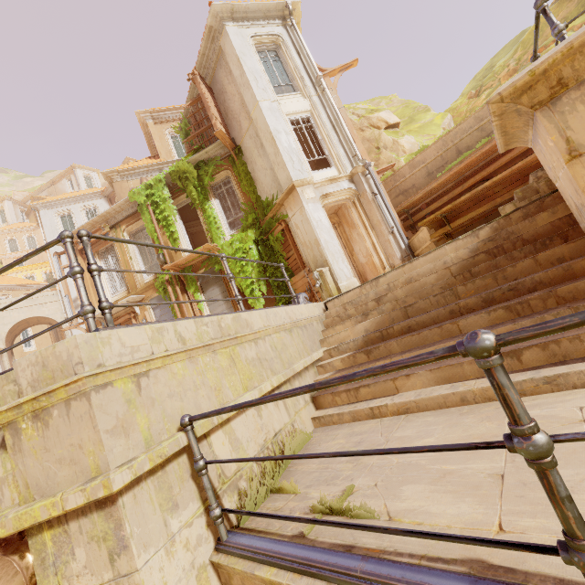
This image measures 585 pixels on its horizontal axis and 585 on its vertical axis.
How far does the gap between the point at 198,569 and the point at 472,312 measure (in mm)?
3931

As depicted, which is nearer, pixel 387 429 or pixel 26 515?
pixel 26 515

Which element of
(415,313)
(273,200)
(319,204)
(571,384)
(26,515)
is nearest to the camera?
(26,515)

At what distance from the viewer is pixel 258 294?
12758 millimetres

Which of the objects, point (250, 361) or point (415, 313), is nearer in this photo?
point (250, 361)

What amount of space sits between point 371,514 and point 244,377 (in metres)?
1.91

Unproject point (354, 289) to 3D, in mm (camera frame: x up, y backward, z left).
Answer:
(74, -6766, -1427)

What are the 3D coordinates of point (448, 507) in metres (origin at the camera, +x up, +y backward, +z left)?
(-1.30, -1.76, -0.94)

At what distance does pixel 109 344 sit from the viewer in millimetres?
2342

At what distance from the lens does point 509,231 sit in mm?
4465

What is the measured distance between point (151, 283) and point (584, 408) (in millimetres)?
15435

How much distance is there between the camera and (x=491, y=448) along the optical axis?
105cm

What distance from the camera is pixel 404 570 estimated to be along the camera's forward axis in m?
1.36

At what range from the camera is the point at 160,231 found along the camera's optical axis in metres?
14.3

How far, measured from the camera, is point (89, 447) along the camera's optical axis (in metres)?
1.94

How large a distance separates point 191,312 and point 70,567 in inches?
487

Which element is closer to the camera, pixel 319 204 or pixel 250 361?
pixel 250 361

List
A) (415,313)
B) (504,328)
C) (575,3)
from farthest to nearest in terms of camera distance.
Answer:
(575,3) → (415,313) → (504,328)

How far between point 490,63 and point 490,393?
31905 mm

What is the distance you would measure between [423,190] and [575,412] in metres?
11.6

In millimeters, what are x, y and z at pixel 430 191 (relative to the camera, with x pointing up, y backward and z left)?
(3828, -11086, -5248)

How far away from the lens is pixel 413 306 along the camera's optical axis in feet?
15.1

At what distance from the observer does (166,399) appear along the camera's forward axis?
2457 millimetres
